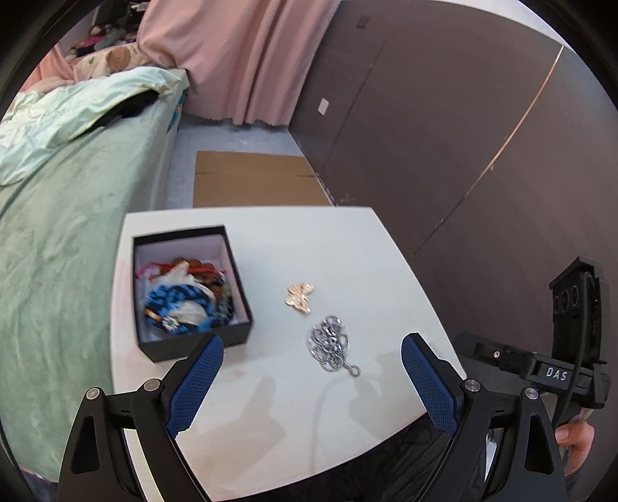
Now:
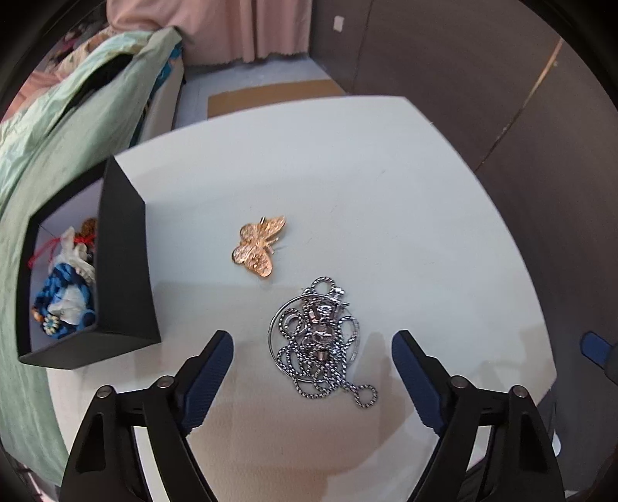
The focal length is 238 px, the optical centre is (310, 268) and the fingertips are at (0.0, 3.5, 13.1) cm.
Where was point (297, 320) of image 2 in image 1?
[321, 334]
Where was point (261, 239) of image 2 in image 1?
[301, 294]
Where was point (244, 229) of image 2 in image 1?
[290, 287]
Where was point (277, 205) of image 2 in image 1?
[299, 273]
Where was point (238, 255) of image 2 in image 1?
[289, 300]
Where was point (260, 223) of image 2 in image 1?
[300, 285]
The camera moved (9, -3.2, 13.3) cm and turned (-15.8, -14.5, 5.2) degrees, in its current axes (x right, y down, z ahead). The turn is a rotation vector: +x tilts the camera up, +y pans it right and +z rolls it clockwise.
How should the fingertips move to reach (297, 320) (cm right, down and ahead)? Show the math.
Same point in image 1: (321, 334)
Lens distortion: small
Without the rotation = (321, 334) rotated by (15.8, 14.5, -5.2) degrees = (385, 264)
Parallax in x = 385 - 297 = 88 px
Pixels from centre = 385 - 310 = 75 px
Depth = (focal length * move right - pixels from centre * move ahead) / parallax = (238 * 9 - 75 * 13.3) / 88 = (2142 - 997.5) / 88 = 1144.5 / 88 = 13.0 cm
Right of the camera = (x - centre x) * depth / focal length = (297 - 310) * 13.0 / 238 = -0.7 cm
Down from the camera = (y - centre y) * depth / focal length = (320 - 268) * 13.0 / 238 = 2.8 cm
From the fingertips = (right, down, depth) - fingertips = (-0.7, 2.8, 13.0) - (0.0, 3.5, 13.1) = (-0.7, -0.7, -0.1) cm
Between the fingers? yes
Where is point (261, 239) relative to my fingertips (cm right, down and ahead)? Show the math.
Same point in image 1: (301, 294)
Lens distortion: small
Without the rotation = (301, 294) rotated by (15.8, 14.5, -5.2) degrees = (362, 225)
Parallax in x = 362 - 261 = 101 px
Pixels from centre = 362 - 310 = 52 px
Depth = (focal length * move right - pixels from centre * move ahead) / parallax = (238 * 9 - 52 * 13.3) / 101 = (2142 - 691.6) / 101 = 1450.4 / 101 = 14.4 cm
Right of the camera = (x - centre x) * depth / focal length = (261 - 310) * 14.4 / 238 = -3.0 cm
Down from the camera = (y - centre y) * depth / focal length = (239 - 268) * 14.4 / 238 = -1.8 cm
From the fingertips = (right, down, depth) - fingertips = (-3.0, -1.8, 14.4) - (0.0, 3.5, 13.1) = (-3.0, -5.3, 1.3) cm
Between the fingers? no
